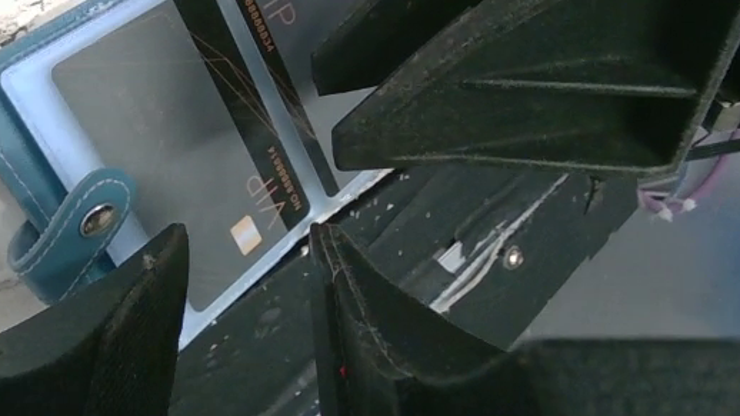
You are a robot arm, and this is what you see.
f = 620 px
Say how far the tool tip is from the card holder at 60,259.
Around 4.6 cm to the card holder at 60,259.
Say how far the tool tip is from the black VIP card at 157,87.
Around 5.2 cm to the black VIP card at 157,87.
